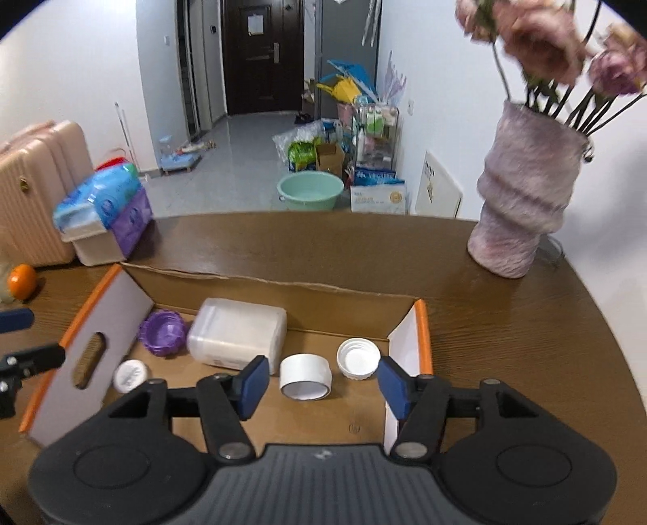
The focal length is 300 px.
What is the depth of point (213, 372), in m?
0.279
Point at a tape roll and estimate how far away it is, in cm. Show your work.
Location: (305, 377)
Edge pixels: (279, 377), (332, 377)
Apparent size = 332 - 279 = 53 px
Physical size ≈ 4.4 cm
Distance = focal length × physical size / apparent size = 300 × 4.4 / 53 = 24.9 cm
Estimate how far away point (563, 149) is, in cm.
22.9
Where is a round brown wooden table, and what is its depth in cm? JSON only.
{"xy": [525, 323], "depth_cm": 33.2}
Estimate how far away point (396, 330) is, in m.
0.291
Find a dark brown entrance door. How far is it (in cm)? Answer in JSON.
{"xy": [263, 53], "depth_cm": 323.7}
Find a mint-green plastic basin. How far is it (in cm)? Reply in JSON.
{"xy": [310, 189], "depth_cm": 187.1}
